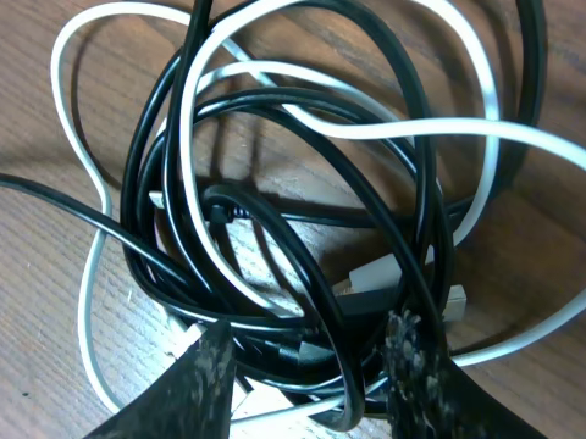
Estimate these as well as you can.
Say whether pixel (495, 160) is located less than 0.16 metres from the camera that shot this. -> yep
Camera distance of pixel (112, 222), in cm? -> 12.6 centimetres
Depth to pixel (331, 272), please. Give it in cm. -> 12.0 centimetres
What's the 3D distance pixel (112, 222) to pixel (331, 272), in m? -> 0.070 metres
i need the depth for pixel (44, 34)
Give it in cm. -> 14.2 centimetres
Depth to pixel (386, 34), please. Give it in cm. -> 9.7 centimetres
